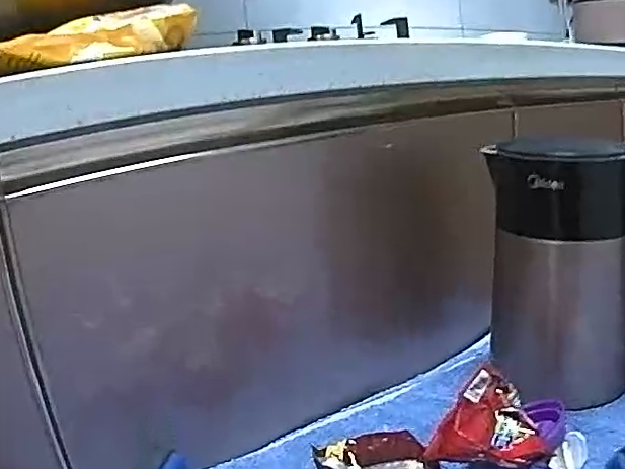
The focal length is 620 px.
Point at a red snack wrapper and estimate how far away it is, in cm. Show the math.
Pixel: (488, 425)
Endpoints: (452, 406), (537, 462)
Apparent span = √((537 - 452)² + (462 - 406)²) = 102 px
Real span ≈ 7.7 cm
Depth = focal length × real span / apparent span = 620 × 7.7 / 102 = 46.8 cm
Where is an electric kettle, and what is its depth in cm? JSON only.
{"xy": [572, 311], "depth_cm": 54.3}
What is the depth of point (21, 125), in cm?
35.6
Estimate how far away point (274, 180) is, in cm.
51.4
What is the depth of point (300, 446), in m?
0.54
